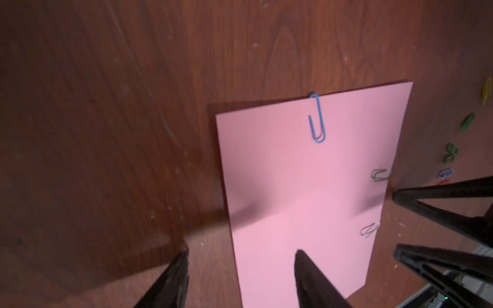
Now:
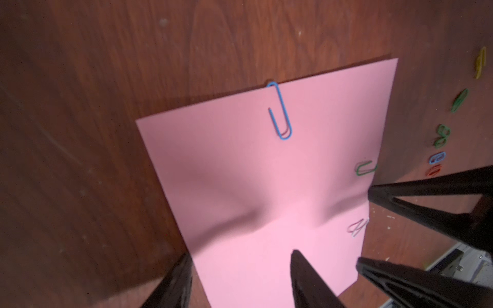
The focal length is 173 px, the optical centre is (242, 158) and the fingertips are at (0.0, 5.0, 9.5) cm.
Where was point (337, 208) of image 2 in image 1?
[354, 210]
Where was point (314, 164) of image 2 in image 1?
[339, 167]
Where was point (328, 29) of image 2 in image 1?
[367, 57]
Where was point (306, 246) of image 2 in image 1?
[321, 244]
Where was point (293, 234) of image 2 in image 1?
[315, 230]
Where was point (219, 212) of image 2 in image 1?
[262, 198]
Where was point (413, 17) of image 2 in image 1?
[431, 51]
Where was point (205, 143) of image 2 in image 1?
[260, 139]
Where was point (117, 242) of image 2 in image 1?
[191, 215]
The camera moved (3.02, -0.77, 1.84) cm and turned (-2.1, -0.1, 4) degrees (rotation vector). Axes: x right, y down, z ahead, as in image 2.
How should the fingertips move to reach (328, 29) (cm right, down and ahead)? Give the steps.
In image 1: (367, 57)
Lens distortion: small
Corrected for the turn = (367, 57) rotated by (2.1, 0.1, -4) degrees = (363, 39)
Shift in x = 363 - 328 = 35 px
Pixels from centre = 363 - 242 = 121 px
Depth = (focal length * move right - pixels from centre * move ahead) / shift = (173 * 3.02 - 121 * 1.84) / 35 = (522.46 - 222.64) / 35 = 299.82 / 35 = 8.6 cm
Right of the camera ~ 4.2 cm
Down from the camera ~ -6.0 cm
From the fingertips = (right, down, depth) - fingertips = (4.2, -6.0, 8.6) - (0.0, 5.0, 9.5) = (4.2, -11.0, -0.9) cm
Between the fingers? no
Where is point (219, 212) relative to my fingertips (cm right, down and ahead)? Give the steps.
In image 1: (262, 198)
Lens distortion: small
Corrected for the turn = (262, 198) rotated by (2.1, 0.1, -4) degrees = (265, 190)
Shift in x = 265 - 219 = 46 px
Pixels from centre = 265 - 242 = 23 px
Depth = (focal length * move right - pixels from centre * move ahead) / shift = (173 * 3.02 - 23 * 1.84) / 46 = (522.46 - 42.32) / 46 = 480.14 / 46 = 10.4 cm
Right of the camera = (x - centre x) * depth / focal length = (219 - 242) * 10.4 / 173 = -1.4 cm
Down from the camera = (y - centre y) * depth / focal length = (212 - 158) * 10.4 / 173 = 3.2 cm
From the fingertips = (right, down, depth) - fingertips = (-1.4, 3.2, 10.4) - (0.0, 5.0, 9.5) = (-1.4, -1.8, 0.9) cm
Between the fingers? no
